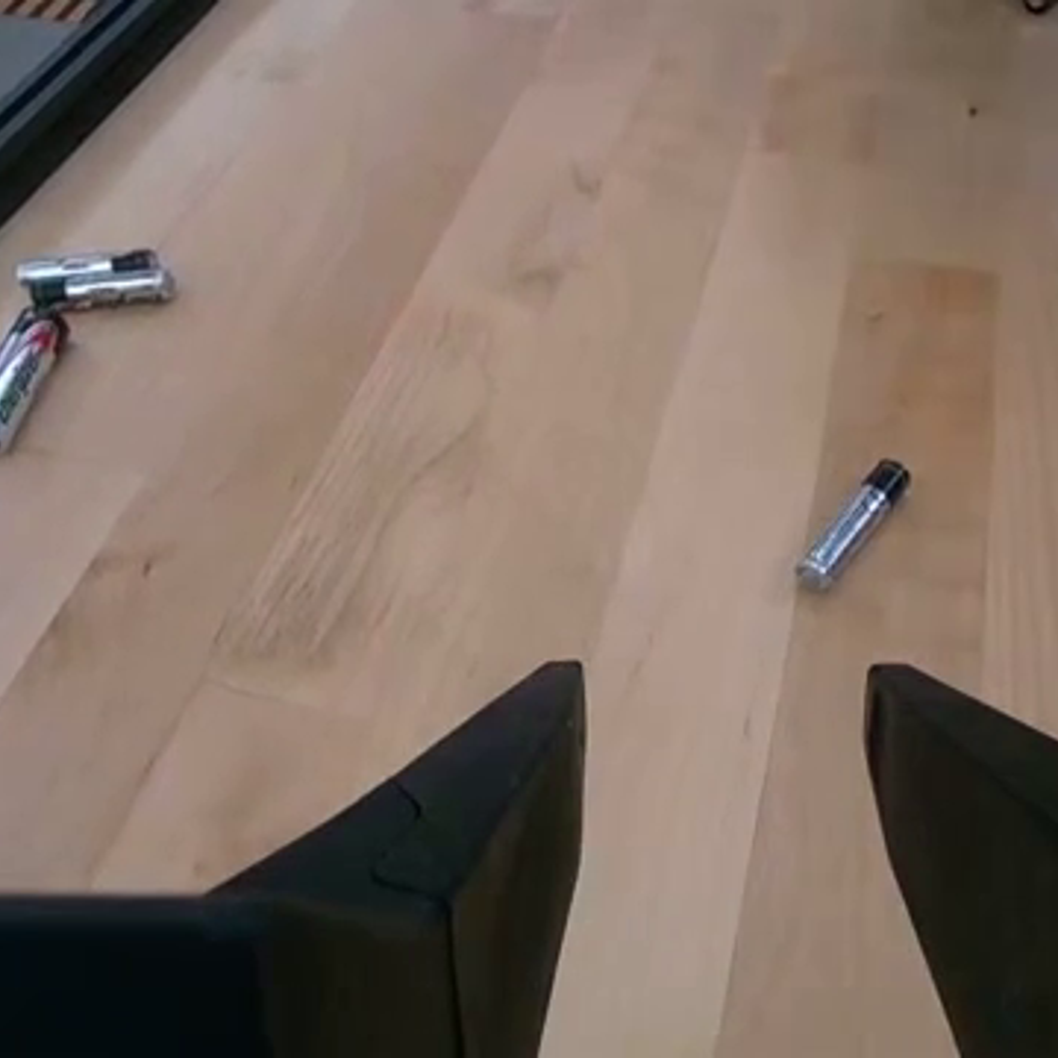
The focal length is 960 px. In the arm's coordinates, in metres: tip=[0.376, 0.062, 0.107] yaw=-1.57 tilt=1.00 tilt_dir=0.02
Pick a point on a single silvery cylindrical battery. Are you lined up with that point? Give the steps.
Single silvery cylindrical battery: at (853, 521)
Spot straight below the gripper: (721, 954)
Offset right in the image ~ 0.038 m
Offset up in the image ~ 0.105 m
Image right, in the arm's axes = (cos(yaw), sin(yaw)) = (cos(-1.57), sin(-1.57)) = (0.001, -1.000)
Image up, in the arm's axes = (-sin(yaw), cos(yaw)) = (1.000, 0.001)
Move = offset right * image right + offset up * image up = 0.038 * (0.001, -1.000) + 0.105 * (1.000, 0.001) = (0.105, -0.038) m
Target = tip + move = (0.376, 0.062) + (0.105, -0.038) = (0.481, 0.024) m
Length of the move = sqrt(0.105**2 + (-0.038)**2) = 0.112 m
Lined up (within 0.02 m)? 0.112 >= 0.02, so no
